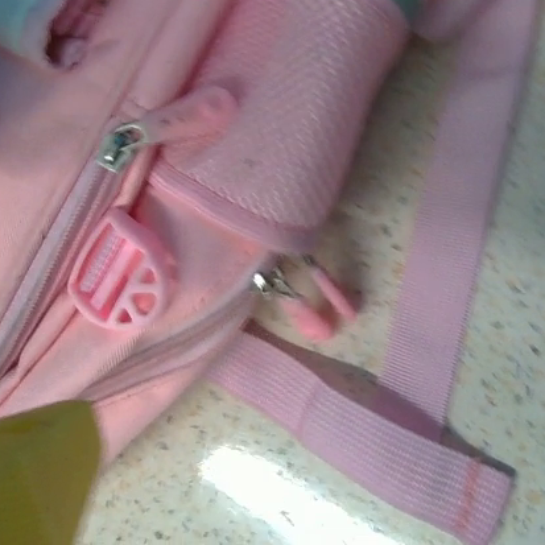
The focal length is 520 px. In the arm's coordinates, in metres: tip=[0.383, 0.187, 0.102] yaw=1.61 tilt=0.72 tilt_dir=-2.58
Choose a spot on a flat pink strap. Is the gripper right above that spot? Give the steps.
Flat pink strap: at (451, 228)
Spot straight below the gripper: (443, 372)
Gap right in the image ≈ 0.006 m
Gap up in the image ≈ 0.049 m
Image right, in the arm's axes = (cos(yaw), sin(yaw)) = (cos(1.61), sin(1.61)) = (-0.039, 0.999)
Image up, in the arm's axes = (-sin(yaw), cos(yaw)) = (-0.999, -0.039)
Move = gap right × image right + gap up × image up = 0.006 × (-0.039, 0.999) + 0.049 × (-0.999, -0.039) = (-0.049, 0.004) m
Target = tip + move = (0.383, 0.187) + (-0.049, 0.004) = (0.334, 0.191) m
Length of the move = √((-0.049)² + 0.004²) = 0.049 m
Lined up (within 0.02 m)? 0.049 ≥ 0.02, so no
